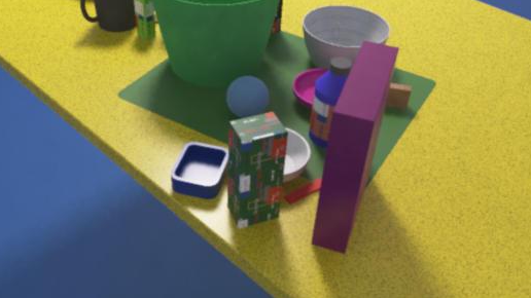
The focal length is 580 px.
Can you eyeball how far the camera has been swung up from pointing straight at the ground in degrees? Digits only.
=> 50
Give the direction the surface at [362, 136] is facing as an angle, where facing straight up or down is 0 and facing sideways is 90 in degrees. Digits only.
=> 90
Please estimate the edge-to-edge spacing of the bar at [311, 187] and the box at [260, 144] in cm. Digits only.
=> 2.1
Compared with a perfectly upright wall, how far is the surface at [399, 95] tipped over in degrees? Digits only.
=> 2
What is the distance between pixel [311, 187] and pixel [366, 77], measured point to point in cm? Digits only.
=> 21.1
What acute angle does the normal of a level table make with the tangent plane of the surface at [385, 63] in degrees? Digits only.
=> 90
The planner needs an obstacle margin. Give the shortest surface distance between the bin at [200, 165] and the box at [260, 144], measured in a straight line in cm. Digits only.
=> 2.4
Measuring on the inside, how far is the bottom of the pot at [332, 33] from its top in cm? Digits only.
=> 7.0
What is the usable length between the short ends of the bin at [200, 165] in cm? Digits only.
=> 7.2
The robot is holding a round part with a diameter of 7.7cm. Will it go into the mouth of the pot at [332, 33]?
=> Yes.
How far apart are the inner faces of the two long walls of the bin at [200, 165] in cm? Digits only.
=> 5.8
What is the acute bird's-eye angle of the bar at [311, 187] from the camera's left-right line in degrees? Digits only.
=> 38
